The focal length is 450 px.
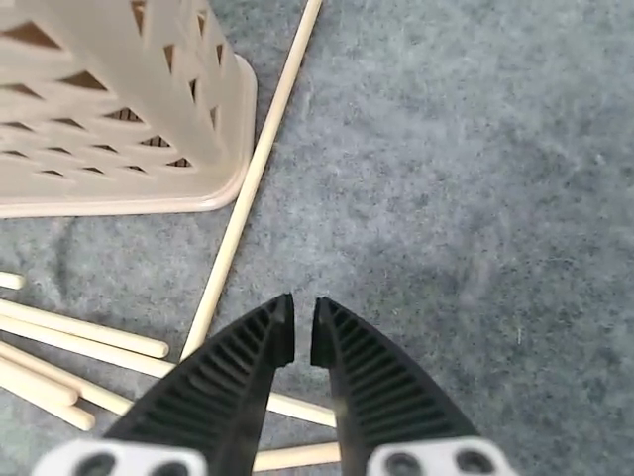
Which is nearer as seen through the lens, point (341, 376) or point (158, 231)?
point (341, 376)

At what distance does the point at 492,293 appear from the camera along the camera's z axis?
0.552ft

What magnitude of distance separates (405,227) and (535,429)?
85 mm

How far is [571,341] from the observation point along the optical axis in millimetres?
158

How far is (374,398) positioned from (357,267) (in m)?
0.10

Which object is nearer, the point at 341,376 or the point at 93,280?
the point at 341,376

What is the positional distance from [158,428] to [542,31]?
20.5 centimetres

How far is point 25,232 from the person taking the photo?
225 millimetres

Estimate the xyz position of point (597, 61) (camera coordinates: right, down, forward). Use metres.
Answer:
(0.115, -0.070, 0.182)

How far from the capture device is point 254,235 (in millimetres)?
200

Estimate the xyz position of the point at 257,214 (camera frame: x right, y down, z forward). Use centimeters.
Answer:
(-2.5, -0.9, 20.2)

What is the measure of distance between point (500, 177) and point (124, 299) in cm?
16.9

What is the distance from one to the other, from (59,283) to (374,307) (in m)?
0.15

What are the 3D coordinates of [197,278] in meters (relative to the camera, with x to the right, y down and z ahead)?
(-0.051, 0.019, 0.197)

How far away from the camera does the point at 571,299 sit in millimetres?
161

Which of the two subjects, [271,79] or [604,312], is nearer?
[604,312]

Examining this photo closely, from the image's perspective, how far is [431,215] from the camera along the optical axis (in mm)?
183

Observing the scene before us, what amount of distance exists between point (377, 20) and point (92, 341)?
19.1 centimetres

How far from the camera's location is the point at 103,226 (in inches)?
8.54

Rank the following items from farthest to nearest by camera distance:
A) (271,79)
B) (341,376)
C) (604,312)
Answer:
(271,79), (604,312), (341,376)

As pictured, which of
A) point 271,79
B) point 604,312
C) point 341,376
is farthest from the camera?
point 271,79

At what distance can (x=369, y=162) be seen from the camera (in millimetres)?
196

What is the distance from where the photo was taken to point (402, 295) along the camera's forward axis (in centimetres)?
17.7
